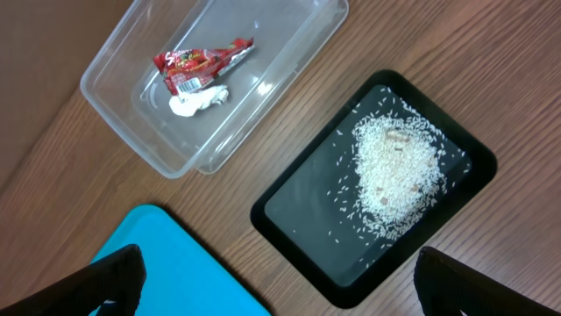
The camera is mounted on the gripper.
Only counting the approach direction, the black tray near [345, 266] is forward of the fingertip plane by 233 millimetres.
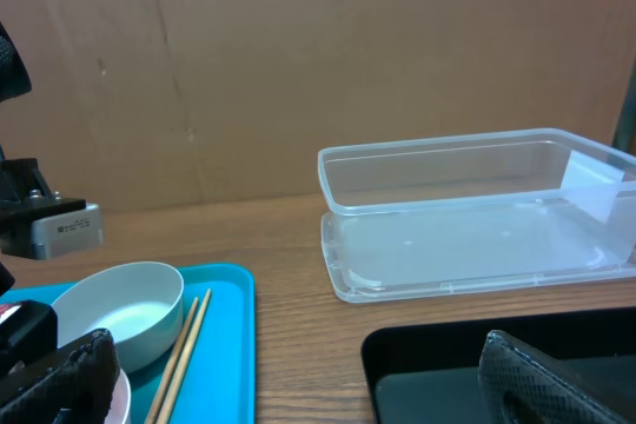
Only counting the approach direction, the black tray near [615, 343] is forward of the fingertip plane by 156 millimetres.
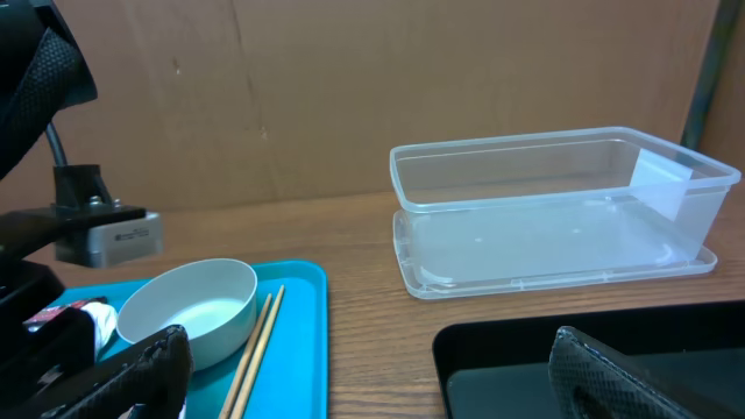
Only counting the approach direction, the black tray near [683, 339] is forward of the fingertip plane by 156 millimetres.
